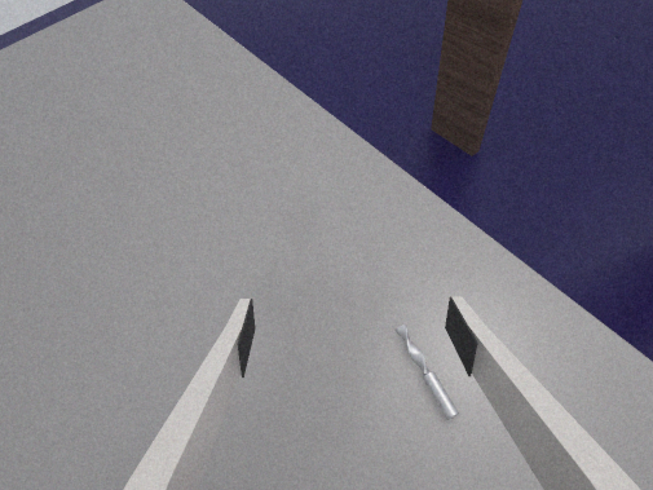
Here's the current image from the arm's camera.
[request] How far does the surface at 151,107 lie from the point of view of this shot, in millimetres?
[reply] It's about 565 millimetres away.
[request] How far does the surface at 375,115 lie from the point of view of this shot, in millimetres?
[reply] It's about 1821 millimetres away.
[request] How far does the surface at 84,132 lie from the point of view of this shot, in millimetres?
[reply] It's about 557 millimetres away.
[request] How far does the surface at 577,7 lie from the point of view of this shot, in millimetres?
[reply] It's about 2034 millimetres away.
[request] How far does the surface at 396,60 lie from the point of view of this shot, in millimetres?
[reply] It's about 2019 millimetres away.
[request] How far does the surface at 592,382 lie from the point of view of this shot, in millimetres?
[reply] It's about 305 millimetres away.
